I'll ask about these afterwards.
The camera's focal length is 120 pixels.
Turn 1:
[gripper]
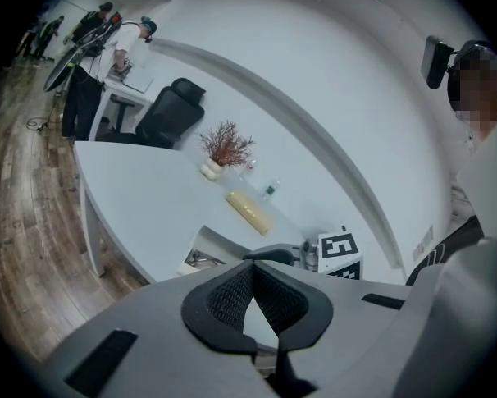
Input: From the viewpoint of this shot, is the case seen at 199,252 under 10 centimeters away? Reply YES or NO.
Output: NO
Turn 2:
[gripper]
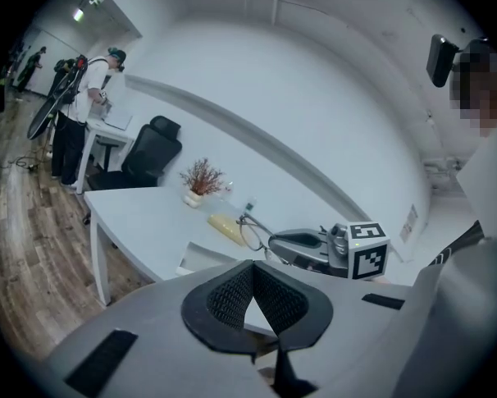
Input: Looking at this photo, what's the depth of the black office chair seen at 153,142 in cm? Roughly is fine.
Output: 101
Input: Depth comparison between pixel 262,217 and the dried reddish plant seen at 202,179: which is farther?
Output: pixel 262,217
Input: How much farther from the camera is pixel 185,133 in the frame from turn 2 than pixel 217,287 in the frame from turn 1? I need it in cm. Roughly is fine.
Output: 107
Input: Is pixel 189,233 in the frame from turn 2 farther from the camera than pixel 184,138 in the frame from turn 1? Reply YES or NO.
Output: NO
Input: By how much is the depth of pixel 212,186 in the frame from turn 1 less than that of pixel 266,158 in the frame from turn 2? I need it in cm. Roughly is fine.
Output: 64
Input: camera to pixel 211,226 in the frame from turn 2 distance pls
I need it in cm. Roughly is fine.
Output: 60
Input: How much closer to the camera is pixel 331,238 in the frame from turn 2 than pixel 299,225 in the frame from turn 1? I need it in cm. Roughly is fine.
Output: 92
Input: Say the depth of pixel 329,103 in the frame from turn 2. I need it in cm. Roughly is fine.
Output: 92
